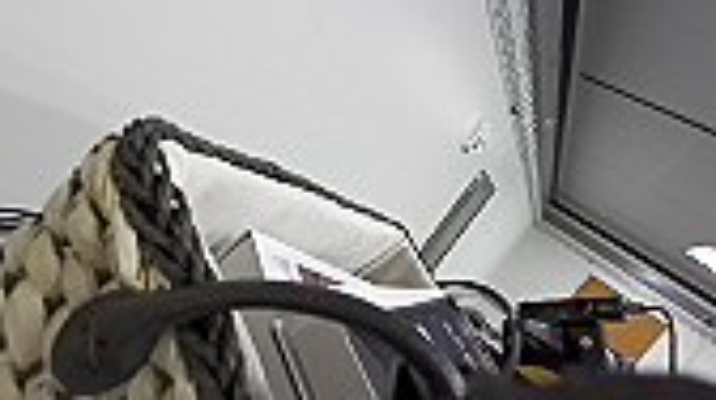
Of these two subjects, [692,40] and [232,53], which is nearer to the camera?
[232,53]

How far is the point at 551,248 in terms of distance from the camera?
3.824 metres

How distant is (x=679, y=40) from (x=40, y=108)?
5.826ft

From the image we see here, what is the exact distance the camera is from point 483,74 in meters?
1.181

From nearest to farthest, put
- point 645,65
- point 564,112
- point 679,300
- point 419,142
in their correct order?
point 419,142 → point 645,65 → point 564,112 → point 679,300

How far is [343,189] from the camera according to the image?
99.7cm

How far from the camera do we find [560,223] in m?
3.877

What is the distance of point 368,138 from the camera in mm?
944

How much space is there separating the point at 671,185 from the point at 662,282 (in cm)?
172.0

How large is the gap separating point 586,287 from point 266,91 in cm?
390.5

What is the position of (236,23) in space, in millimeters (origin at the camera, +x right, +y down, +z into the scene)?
(-167, -269, 546)

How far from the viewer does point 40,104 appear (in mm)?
440

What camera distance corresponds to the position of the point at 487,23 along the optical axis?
1.036m

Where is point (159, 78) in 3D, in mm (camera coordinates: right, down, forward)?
(-261, -178, 514)

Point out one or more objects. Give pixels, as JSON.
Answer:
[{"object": "dark loop handle", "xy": [245, 304]}]

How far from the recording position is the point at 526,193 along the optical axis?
9.151ft

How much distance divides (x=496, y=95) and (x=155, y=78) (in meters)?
1.163

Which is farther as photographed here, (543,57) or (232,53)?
(543,57)
